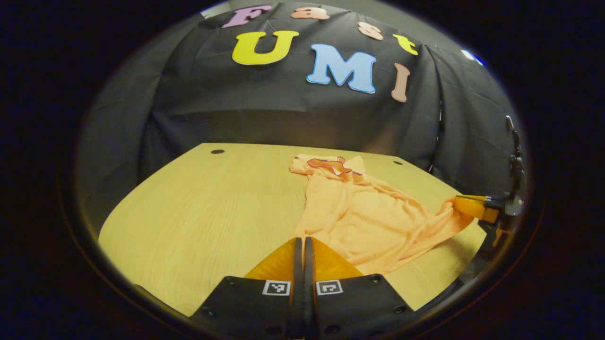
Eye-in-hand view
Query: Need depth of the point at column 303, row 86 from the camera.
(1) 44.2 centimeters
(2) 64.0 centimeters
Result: (2) 64.0 centimeters
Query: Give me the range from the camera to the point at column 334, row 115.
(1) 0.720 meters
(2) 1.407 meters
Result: (1) 0.720 meters
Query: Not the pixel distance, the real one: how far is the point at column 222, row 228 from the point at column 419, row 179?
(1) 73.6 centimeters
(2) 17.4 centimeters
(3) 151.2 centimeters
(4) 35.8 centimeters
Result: (1) 73.6 centimeters
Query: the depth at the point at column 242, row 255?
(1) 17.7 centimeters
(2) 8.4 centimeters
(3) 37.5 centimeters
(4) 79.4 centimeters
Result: (1) 17.7 centimeters
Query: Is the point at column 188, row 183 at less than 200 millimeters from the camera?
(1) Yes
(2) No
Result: (2) No
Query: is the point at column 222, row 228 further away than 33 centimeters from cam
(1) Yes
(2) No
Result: (2) No
